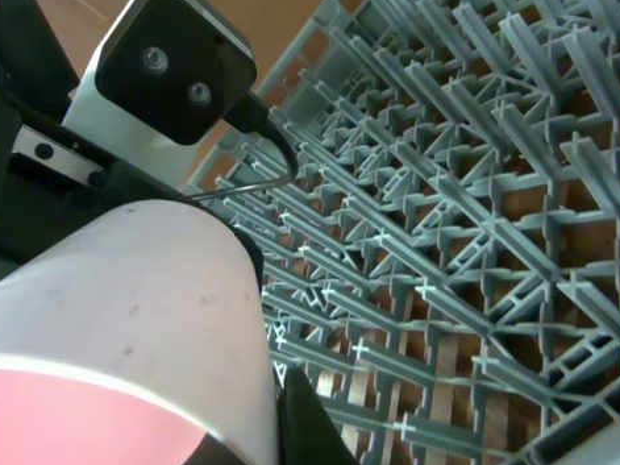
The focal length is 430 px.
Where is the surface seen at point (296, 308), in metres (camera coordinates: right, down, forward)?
(-0.012, 0.067, 0.375)

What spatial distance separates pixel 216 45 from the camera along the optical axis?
0.478ft

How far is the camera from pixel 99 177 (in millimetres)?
154

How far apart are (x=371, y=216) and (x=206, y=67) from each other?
0.901 ft

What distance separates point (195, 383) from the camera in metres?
0.061

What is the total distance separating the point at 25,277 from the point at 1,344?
2.2 cm

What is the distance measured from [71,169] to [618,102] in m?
0.323

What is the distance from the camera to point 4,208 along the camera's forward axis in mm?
140

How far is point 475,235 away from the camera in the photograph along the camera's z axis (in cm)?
33.5

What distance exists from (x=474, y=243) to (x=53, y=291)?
1.011ft

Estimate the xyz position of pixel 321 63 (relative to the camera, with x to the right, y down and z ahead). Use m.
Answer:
(0.014, -0.209, 0.530)

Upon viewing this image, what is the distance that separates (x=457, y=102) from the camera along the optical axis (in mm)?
317

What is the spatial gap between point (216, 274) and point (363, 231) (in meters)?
0.337

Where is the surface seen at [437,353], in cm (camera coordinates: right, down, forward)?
(9.3, 8.8, 32.1)

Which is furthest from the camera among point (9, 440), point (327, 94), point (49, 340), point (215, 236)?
point (327, 94)

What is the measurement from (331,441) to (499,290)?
276 mm

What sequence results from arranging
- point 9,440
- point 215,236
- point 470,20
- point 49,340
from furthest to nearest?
point 470,20
point 215,236
point 9,440
point 49,340

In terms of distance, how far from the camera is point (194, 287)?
0.086 m

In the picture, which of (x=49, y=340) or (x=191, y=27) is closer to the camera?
(x=49, y=340)

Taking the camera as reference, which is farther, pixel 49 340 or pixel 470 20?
pixel 470 20

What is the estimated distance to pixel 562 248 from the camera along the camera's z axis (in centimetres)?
29.3

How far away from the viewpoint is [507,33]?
302mm

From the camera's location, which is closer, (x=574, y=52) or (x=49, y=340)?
(x=49, y=340)
